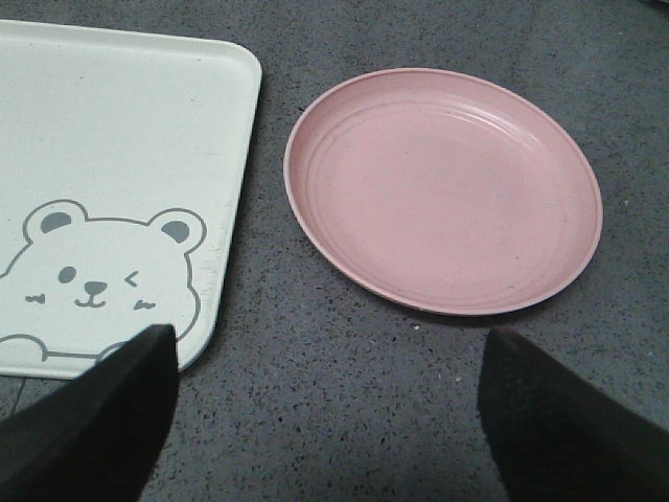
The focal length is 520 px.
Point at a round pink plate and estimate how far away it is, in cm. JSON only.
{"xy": [439, 188], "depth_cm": 34.8}
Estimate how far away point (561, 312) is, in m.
0.308
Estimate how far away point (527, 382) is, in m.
0.097
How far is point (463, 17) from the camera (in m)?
0.474
